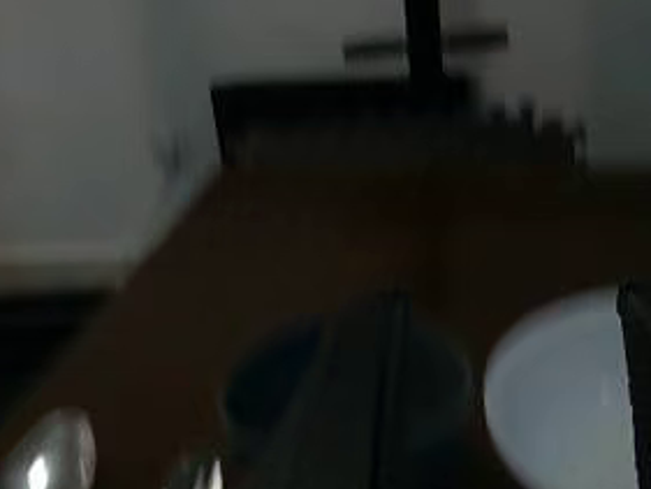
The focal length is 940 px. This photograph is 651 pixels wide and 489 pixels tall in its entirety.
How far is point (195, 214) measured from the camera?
69.0cm

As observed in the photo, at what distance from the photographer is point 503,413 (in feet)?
1.245

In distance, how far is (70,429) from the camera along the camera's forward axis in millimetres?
460

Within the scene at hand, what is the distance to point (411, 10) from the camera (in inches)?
50.81

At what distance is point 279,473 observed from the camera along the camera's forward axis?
0.245 ft

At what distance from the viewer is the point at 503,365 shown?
401 millimetres

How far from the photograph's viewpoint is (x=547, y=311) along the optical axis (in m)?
0.518
